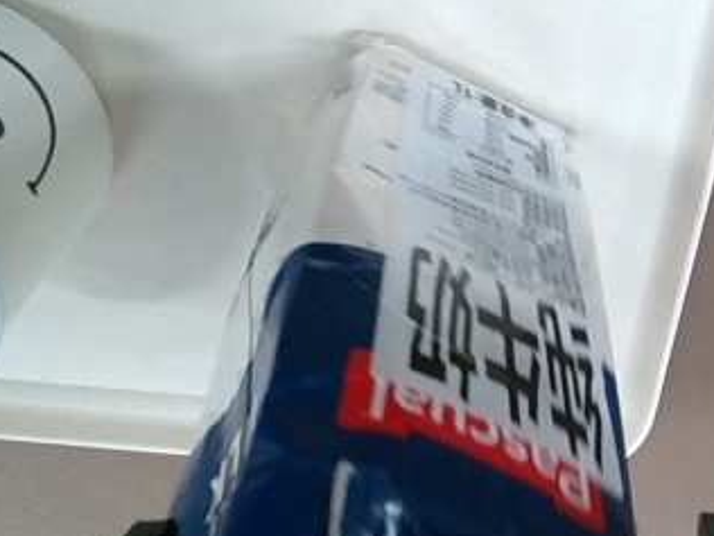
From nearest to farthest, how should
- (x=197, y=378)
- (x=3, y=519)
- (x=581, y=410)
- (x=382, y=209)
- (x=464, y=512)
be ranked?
(x=464, y=512), (x=581, y=410), (x=382, y=209), (x=197, y=378), (x=3, y=519)

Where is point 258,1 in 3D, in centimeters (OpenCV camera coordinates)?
(-2.8, -7.7, 25.6)

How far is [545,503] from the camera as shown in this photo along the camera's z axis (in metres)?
0.126

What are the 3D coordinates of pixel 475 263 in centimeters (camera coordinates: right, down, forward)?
(2.4, -0.1, 17.2)

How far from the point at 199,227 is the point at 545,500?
0.197 metres

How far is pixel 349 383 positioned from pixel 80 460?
0.266 m

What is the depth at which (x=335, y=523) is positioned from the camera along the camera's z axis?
11.2cm

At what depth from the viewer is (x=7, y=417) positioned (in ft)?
1.157

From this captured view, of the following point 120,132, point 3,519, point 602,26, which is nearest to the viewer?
point 602,26

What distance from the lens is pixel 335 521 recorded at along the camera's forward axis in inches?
4.43

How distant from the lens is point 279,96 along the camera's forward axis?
0.271 m

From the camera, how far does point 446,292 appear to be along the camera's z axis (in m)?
0.158

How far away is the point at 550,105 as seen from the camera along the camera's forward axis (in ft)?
0.853

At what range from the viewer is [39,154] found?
0.239 meters

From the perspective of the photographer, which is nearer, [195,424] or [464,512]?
[464,512]

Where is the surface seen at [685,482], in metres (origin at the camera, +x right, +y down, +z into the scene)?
(0.131, 0.086, 0.339)

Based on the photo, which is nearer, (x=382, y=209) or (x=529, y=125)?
(x=382, y=209)

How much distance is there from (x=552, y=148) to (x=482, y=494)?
147 millimetres

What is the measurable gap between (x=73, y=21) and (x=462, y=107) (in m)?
0.118

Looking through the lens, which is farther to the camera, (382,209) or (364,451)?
(382,209)

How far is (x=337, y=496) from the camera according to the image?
114 mm
